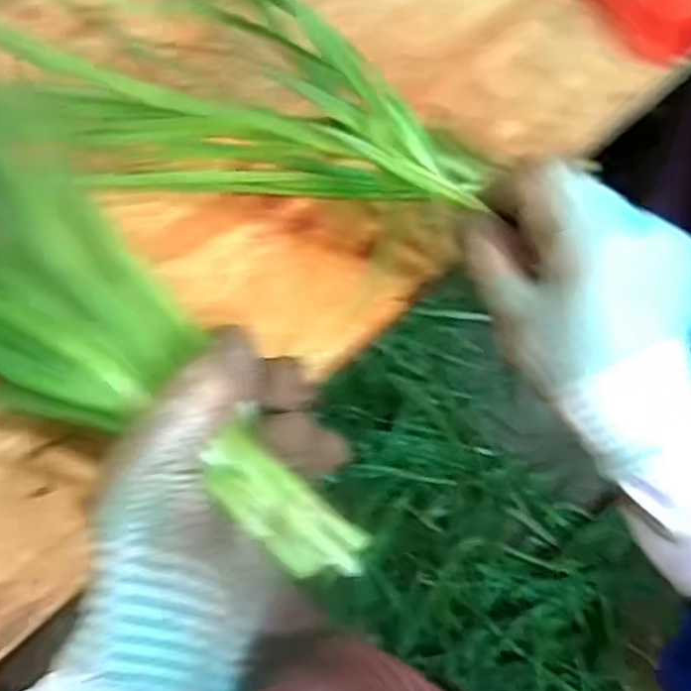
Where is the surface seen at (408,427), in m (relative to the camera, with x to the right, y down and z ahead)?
(0.085, 0.116, 1.038)

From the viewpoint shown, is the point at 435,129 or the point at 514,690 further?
the point at 514,690

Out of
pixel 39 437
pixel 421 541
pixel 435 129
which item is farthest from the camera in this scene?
pixel 421 541

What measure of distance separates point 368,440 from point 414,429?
6.6 centimetres

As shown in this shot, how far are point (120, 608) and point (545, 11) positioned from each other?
48.4cm

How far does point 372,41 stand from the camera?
52.6cm

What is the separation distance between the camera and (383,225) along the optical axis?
42.6 centimetres

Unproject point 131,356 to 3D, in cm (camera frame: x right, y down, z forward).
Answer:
(-8.2, 0.5, 28.1)

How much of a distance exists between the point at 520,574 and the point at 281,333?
679 mm

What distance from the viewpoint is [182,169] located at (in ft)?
1.435

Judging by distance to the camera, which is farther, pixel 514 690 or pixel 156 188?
pixel 514 690

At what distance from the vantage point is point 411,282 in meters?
0.410

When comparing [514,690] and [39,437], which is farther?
[514,690]

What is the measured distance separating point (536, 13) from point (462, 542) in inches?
25.18

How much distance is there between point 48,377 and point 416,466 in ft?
2.509

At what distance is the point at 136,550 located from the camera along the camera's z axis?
24.3cm

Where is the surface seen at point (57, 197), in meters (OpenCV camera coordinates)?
(-0.118, -0.059, 0.305)

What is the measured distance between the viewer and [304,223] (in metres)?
0.426

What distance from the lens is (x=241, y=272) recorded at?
0.403 m

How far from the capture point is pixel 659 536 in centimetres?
30.3

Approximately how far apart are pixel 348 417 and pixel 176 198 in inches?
24.31

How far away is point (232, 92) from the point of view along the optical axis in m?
0.496

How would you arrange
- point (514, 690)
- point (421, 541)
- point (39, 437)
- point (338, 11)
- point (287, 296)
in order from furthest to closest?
point (421, 541) > point (514, 690) > point (338, 11) > point (287, 296) > point (39, 437)
